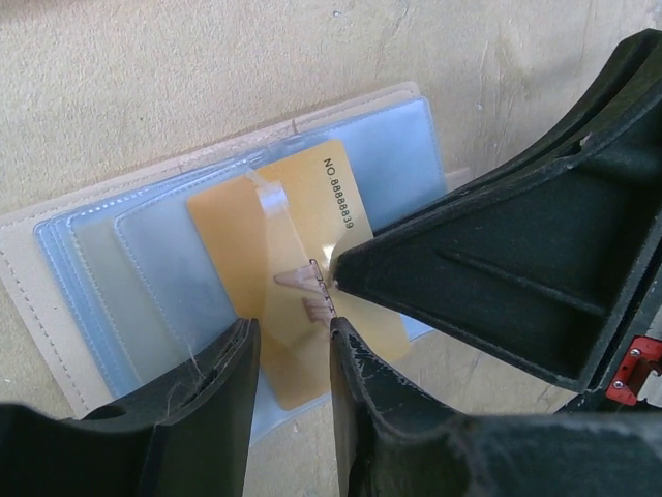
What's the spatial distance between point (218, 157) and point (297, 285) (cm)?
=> roughly 5.1cm
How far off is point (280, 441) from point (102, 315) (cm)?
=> roughly 8.4cm
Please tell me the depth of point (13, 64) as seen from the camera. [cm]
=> roughly 12.0cm
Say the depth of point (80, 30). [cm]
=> roughly 12.7cm
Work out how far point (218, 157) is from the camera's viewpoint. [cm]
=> roughly 15.0cm
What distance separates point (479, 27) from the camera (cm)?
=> roughly 20.1cm
